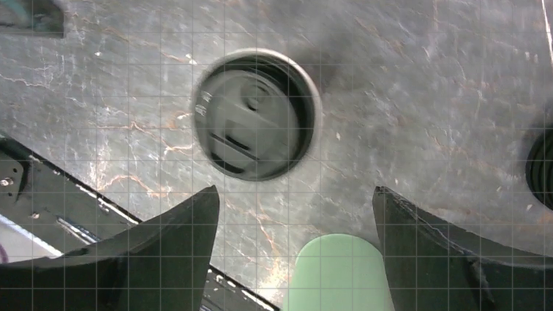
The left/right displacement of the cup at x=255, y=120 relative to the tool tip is 26 millimetres to the left.
